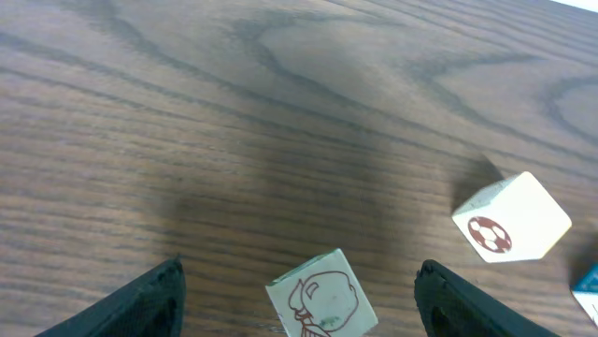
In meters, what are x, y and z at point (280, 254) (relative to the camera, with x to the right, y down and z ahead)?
(-0.010, 0.039, 0.141)

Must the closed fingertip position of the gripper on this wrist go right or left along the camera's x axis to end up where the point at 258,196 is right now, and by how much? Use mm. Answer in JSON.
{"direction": "left", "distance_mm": 20}

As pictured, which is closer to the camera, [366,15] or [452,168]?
[452,168]

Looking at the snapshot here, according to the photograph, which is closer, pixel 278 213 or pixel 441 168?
pixel 278 213

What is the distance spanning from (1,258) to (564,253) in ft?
0.90

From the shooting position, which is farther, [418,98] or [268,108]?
[418,98]

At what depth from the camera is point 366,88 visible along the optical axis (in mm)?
182

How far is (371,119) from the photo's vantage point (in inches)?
6.90

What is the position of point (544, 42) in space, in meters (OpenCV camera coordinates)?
(0.184, -0.096, 0.228)

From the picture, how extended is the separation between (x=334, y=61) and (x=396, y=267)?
0.401ft

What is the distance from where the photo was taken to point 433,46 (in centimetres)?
20.5

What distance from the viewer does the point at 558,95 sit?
0.694ft

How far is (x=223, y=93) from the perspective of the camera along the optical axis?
0.16 m

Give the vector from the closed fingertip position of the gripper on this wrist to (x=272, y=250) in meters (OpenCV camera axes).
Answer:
(-0.012, 0.004, 0.045)

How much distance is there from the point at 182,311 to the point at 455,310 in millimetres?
79

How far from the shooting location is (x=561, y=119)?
8.05 inches

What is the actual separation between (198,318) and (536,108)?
9.46 inches

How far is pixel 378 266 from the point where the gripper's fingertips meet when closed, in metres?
0.07

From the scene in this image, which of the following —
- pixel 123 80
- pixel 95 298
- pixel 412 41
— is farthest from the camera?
pixel 412 41

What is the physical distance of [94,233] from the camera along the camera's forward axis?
0.13 meters

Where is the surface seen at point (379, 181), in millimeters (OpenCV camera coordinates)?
(42, 6, 163)

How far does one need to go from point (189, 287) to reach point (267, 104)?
0.10m

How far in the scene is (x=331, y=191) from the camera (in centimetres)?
15.6

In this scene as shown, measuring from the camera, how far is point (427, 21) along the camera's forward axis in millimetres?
211

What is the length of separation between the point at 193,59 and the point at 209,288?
0.12m

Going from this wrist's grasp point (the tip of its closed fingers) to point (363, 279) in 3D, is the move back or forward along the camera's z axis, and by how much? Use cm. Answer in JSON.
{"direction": "forward", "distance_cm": 4.9}

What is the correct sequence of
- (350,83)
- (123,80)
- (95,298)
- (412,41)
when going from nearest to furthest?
(95,298) < (123,80) < (350,83) < (412,41)
